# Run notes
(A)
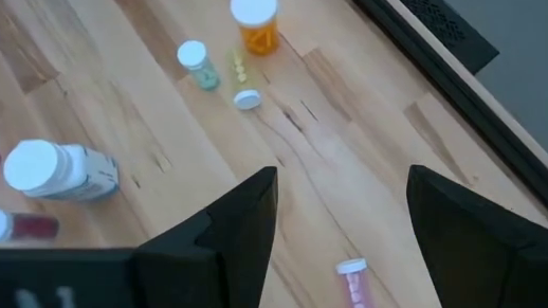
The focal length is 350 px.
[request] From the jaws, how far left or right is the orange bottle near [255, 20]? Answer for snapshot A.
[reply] left by 2.5 in
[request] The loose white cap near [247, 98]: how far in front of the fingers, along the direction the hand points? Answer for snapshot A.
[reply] roughly 9.4 in
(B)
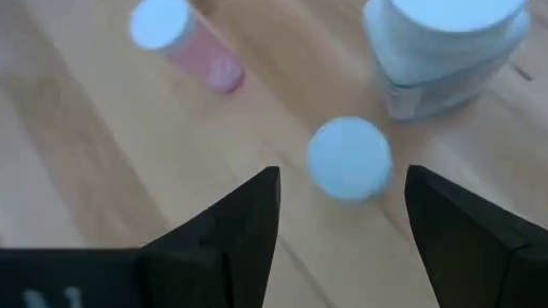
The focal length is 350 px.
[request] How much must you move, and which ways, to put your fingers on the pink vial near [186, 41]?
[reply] left by 2.4 in, up by 1.5 in and forward by 1.8 in
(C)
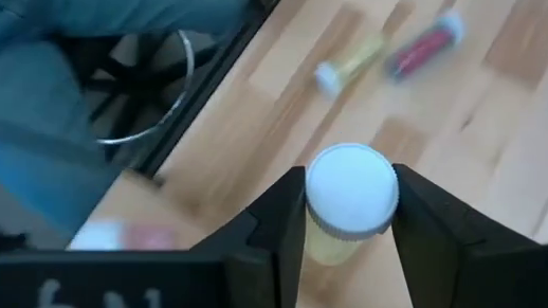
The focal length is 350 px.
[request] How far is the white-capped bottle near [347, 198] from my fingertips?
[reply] roughly 0.7 in
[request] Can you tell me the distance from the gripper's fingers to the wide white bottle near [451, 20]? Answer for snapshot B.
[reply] roughly 2.2 in
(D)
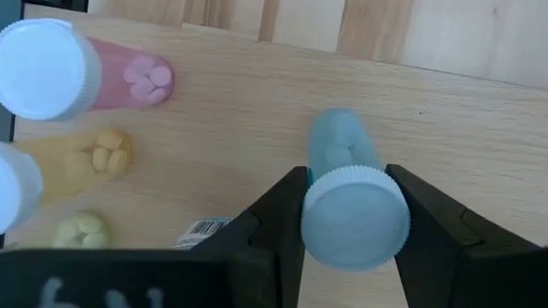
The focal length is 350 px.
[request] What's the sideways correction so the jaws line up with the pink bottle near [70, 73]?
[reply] left by 2.9 in
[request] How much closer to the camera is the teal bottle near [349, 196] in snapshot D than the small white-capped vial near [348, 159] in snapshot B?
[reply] 1.1 in
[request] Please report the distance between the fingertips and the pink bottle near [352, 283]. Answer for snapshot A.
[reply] roughly 9.4 in
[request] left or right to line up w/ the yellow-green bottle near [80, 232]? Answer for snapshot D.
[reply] left
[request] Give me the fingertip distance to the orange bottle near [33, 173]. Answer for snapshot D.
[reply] roughly 3.5 in
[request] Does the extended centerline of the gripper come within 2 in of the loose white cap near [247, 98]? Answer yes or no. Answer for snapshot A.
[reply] no
